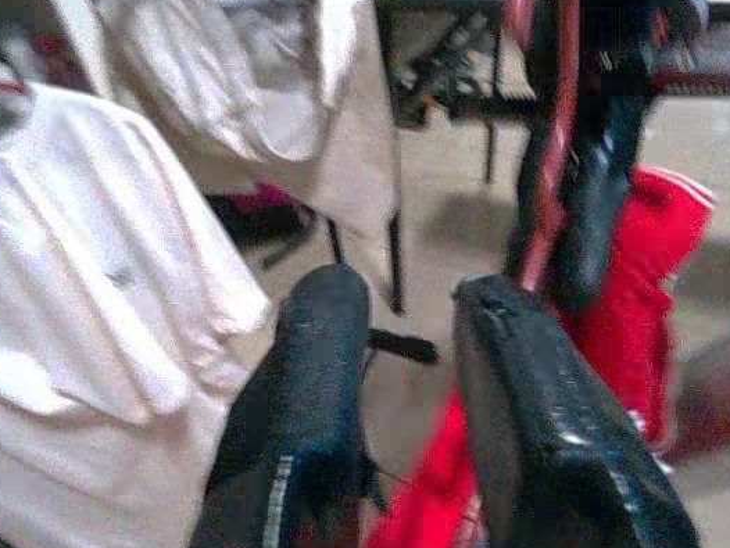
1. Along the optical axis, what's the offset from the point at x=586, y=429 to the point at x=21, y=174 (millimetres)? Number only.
345
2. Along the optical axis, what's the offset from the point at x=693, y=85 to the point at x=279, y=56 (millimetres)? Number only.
602
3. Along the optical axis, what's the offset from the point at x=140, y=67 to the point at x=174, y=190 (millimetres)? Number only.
-209
